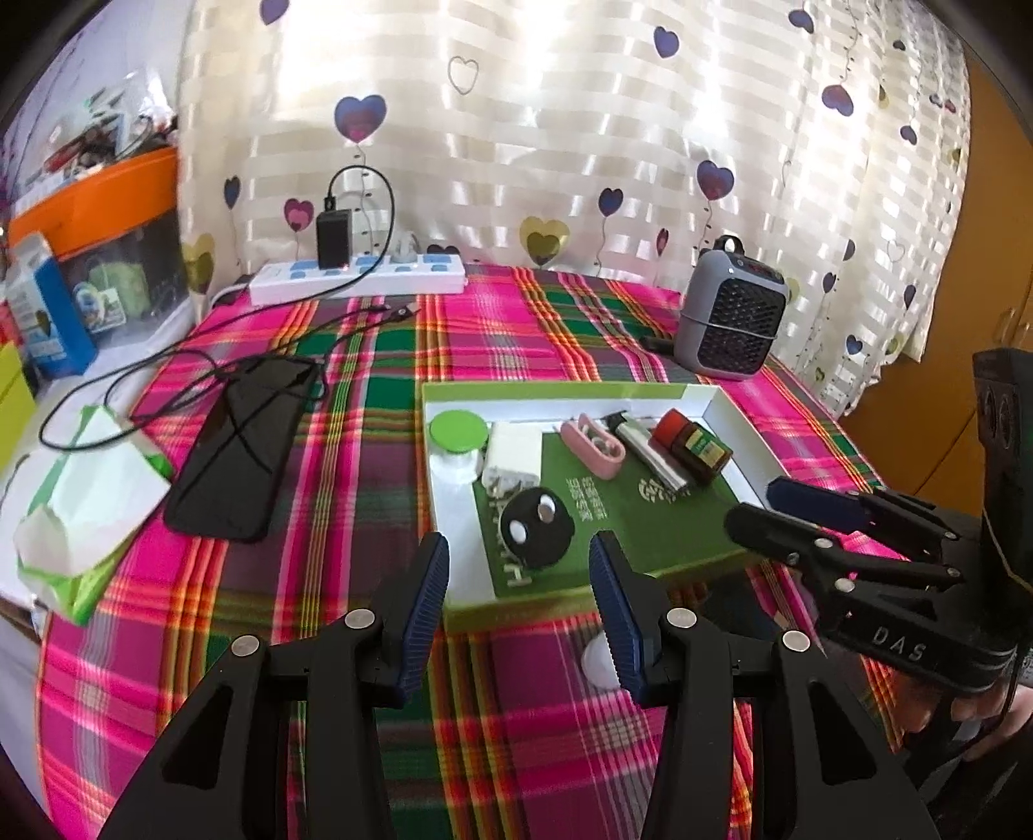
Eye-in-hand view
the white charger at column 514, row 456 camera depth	0.226 m.
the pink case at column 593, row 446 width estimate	0.026 m.
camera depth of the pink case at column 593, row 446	0.246 m.
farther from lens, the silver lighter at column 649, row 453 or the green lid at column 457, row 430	The silver lighter.
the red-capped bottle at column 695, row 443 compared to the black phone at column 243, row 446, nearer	The black phone.
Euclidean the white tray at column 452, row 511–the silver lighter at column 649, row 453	0.139 m.
